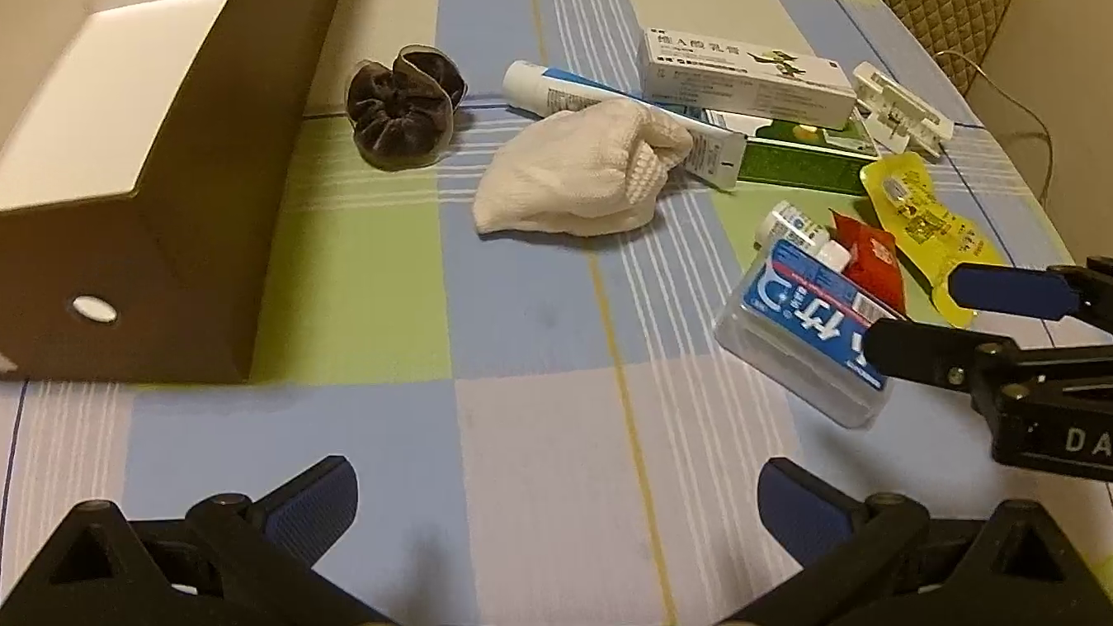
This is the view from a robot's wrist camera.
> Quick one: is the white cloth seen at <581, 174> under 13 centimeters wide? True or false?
True
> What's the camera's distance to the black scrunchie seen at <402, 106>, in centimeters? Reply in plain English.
From the viewpoint of this photo, the black scrunchie seen at <402, 106> is 28.8 centimeters away.
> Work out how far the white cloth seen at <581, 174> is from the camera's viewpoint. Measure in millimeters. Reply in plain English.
Looking through the camera, the white cloth seen at <581, 174> is about 249 millimeters away.
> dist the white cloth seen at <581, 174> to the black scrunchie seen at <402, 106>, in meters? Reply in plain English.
A straight line from the white cloth seen at <581, 174> to the black scrunchie seen at <402, 106> would be 0.106 meters long.
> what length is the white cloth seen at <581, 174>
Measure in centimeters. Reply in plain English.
The maximum extent of the white cloth seen at <581, 174> is roughly 8.3 centimeters.
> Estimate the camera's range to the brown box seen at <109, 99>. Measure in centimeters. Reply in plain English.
Relative to the camera, the brown box seen at <109, 99> sits at a depth of 30.3 centimeters.
